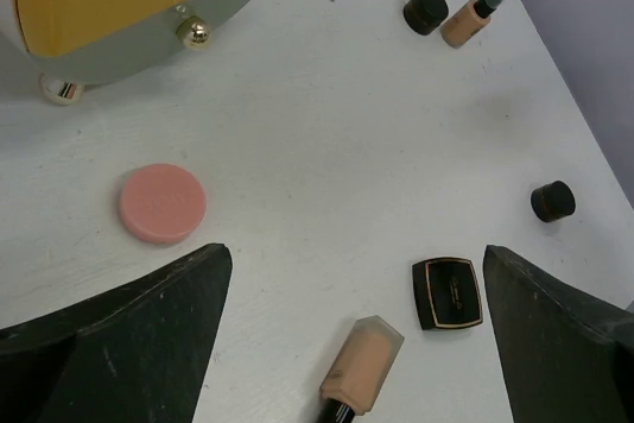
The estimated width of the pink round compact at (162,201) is 6 centimetres.
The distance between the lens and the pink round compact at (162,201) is 32 centimetres.
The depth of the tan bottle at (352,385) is 33 centimetres.
